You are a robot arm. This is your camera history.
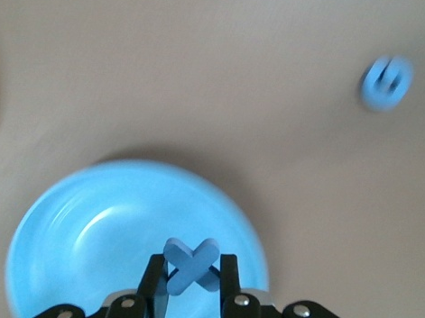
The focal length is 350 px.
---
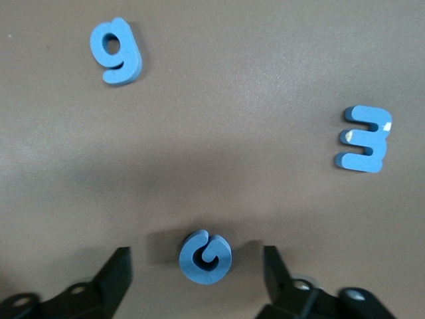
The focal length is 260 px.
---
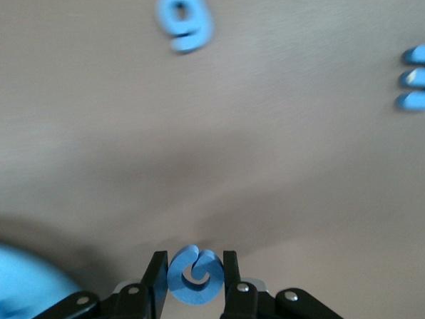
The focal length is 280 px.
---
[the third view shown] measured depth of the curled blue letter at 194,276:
0.146 metres.
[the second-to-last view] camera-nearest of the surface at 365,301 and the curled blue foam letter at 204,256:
The surface at 365,301.
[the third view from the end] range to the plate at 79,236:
0.283 metres.
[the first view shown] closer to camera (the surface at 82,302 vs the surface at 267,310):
The surface at 267,310.
